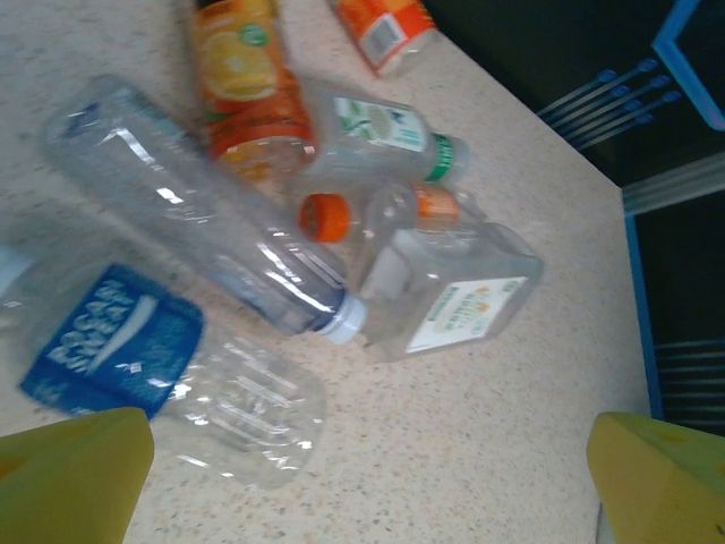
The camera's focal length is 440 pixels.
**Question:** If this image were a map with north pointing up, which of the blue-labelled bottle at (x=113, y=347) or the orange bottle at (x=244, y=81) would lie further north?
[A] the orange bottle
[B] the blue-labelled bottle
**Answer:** A

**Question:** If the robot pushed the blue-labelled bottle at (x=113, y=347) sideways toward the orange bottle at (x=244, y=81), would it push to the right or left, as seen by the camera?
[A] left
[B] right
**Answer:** B

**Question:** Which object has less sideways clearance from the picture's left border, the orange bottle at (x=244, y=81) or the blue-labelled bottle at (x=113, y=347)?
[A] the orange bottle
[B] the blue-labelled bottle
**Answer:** B

